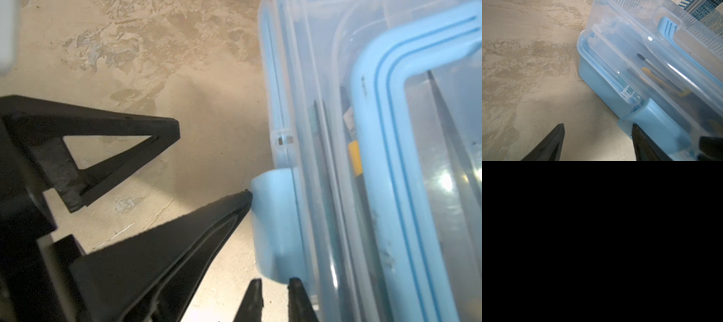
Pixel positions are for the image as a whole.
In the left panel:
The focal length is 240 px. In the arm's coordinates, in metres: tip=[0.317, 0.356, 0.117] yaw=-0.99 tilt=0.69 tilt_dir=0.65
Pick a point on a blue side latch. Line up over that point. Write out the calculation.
Blue side latch: at (273, 223)
Spot straight below the gripper: (274, 289)
Offset right in the image ~ 0.000 m
Offset up in the image ~ 0.026 m
Image right, in the arm's axes = (cos(yaw), sin(yaw)) = (cos(-0.99), sin(-0.99)) = (0.549, -0.836)
Image up, in the arm's axes = (-sin(yaw), cos(yaw)) = (0.836, 0.549)
Move = offset right * image right + offset up * image up = 0.000 * (0.549, -0.836) + 0.026 * (0.836, 0.549) = (0.022, 0.014) m
Goal = tip + move = (0.317, 0.356) + (0.022, 0.014) = (0.339, 0.370) m
Distance to move = sqrt(0.022**2 + 0.014**2) = 0.026 m
Lined up before moving (within 0.02 m)? 0.026 >= 0.02, so no
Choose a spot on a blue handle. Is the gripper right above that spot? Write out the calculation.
Blue handle: at (378, 100)
Spot straight below the gripper: (274, 289)
Offset right in the image ~ 0.040 m
Offset up in the image ~ 0.067 m
Image right, in the arm's axes = (cos(yaw), sin(yaw)) = (cos(-0.99), sin(-0.99)) = (0.549, -0.836)
Image up, in the arm's axes = (-sin(yaw), cos(yaw)) = (0.836, 0.549)
Move = offset right * image right + offset up * image up = 0.040 * (0.549, -0.836) + 0.067 * (0.836, 0.549) = (0.078, 0.003) m
Goal = tip + move = (0.317, 0.356) + (0.078, 0.003) = (0.395, 0.359) m
Distance to move = sqrt(0.078**2 + 0.003**2) = 0.078 m
Lined up (within 0.02 m)? 0.078 >= 0.02, so no
